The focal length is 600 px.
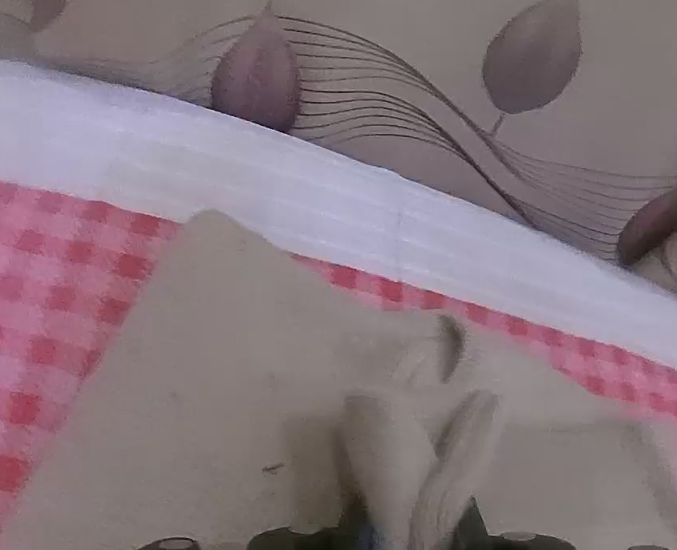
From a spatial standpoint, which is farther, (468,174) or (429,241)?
(468,174)

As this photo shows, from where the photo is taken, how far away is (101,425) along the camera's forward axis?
17.4 cm

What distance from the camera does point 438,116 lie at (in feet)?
1.154

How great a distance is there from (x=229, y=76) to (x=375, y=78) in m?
0.088

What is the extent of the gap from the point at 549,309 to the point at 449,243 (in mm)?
65

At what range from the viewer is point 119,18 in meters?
0.305

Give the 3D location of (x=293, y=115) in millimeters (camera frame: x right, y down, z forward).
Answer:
(-30, -100, 356)

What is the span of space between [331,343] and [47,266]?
12.0 cm

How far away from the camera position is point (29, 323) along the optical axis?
198mm

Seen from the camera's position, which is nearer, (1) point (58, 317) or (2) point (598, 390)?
(1) point (58, 317)

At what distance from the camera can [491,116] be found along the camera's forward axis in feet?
1.143

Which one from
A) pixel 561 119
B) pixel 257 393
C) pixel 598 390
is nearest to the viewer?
pixel 257 393

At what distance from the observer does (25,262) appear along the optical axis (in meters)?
0.215

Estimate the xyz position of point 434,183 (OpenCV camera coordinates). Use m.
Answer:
(0.061, -0.061, 0.380)

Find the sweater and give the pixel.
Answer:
(419, 466)

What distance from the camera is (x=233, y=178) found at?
0.286 m

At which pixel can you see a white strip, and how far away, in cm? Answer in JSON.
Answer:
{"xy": [348, 192], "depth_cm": 31.2}

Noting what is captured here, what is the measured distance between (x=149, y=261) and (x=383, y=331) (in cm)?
9.9

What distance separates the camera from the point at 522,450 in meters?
0.209
